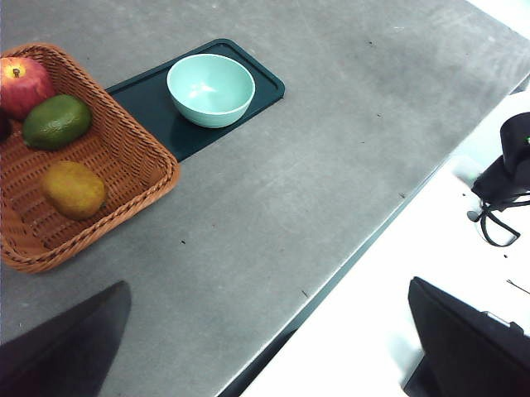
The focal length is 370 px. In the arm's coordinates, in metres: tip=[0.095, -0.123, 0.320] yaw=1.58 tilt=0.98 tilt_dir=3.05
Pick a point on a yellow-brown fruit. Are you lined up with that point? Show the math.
Yellow-brown fruit: at (72, 188)
Where the gripper would land if lowered straight down: below the picture
Gap right in the picture ≈ -0.184 m
Gap up in the picture ≈ 0.197 m
Picture right, in the arm's axes = (cos(yaw), sin(yaw)) = (cos(1.58), sin(1.58)) = (-0.009, 1.000)
Picture up, in the arm's axes = (-sin(yaw), cos(yaw)) = (-1.000, -0.009)
Move = gap right · picture right + gap up · picture up = -0.184 · (-0.009, 1.000) + 0.197 · (-1.000, -0.009) = (-0.195, -0.186) m
Goal = tip + move = (0.095, -0.123) + (-0.195, -0.186) = (-0.100, -0.309) m
Length of the move = √((-0.195)² + (-0.186)²) = 0.269 m
Lined up (within 0.02 m)? 0.269 ≥ 0.02, so no
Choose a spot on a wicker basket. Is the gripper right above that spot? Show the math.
Wicker basket: at (132, 178)
Where the gripper would land if lowered straight down: below the picture
Gap right in the picture ≈ -0.139 m
Gap up in the picture ≈ 0.248 m
Picture right, in the arm's axes = (cos(yaw), sin(yaw)) = (cos(1.58), sin(1.58)) = (-0.009, 1.000)
Picture up, in the arm's axes = (-sin(yaw), cos(yaw)) = (-1.000, -0.009)
Move = gap right · picture right + gap up · picture up = -0.139 · (-0.009, 1.000) + 0.248 · (-1.000, -0.009) = (-0.247, -0.141) m
Goal = tip + move = (0.095, -0.123) + (-0.247, -0.141) = (-0.152, -0.264) m
Length of the move = √((-0.247)² + (-0.141)²) = 0.284 m
Lined up (within 0.02 m)? 0.284 ≥ 0.02, so no
